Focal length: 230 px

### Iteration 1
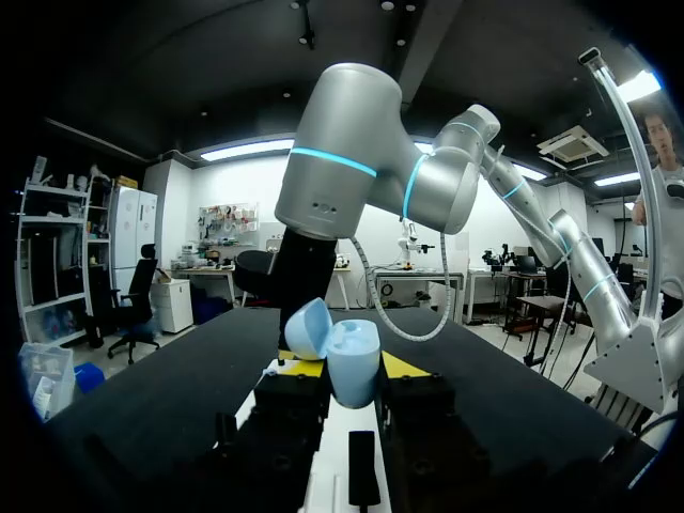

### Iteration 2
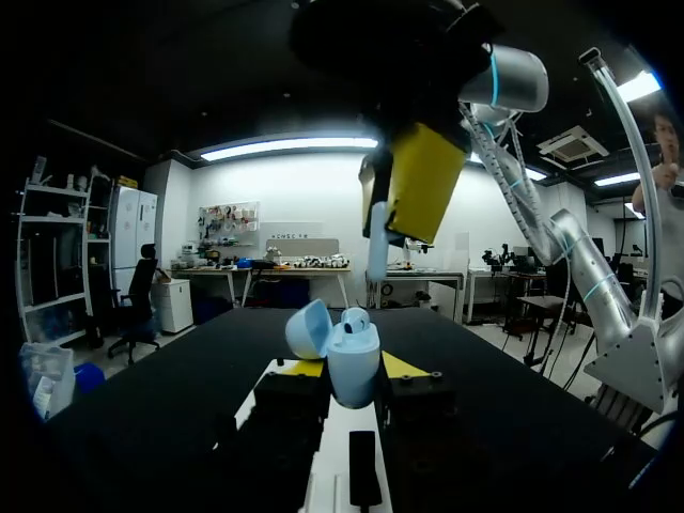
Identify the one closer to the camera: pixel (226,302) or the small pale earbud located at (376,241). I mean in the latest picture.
I'd say the small pale earbud located at (376,241).
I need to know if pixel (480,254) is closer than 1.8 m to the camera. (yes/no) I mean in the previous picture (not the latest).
no
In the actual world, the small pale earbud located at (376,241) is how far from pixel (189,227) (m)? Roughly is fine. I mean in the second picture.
Around 4.2 m.
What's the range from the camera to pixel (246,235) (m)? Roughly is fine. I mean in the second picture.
That's 3.1 m.
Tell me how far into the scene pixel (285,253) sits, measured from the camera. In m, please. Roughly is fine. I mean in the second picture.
It's 3.1 m away.
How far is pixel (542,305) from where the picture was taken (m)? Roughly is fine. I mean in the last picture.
It's roughly 0.7 m from the lens.
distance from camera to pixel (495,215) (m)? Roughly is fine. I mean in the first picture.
About 3.2 m.
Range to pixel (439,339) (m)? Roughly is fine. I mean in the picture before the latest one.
0.5 m or so.
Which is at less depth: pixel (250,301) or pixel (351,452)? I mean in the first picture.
It looks like pixel (351,452) is nearer.
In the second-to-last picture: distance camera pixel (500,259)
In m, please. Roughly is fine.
Somewhere near 2.6 m.
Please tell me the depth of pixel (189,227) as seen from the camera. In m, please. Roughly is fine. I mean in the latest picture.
About 3.0 m.
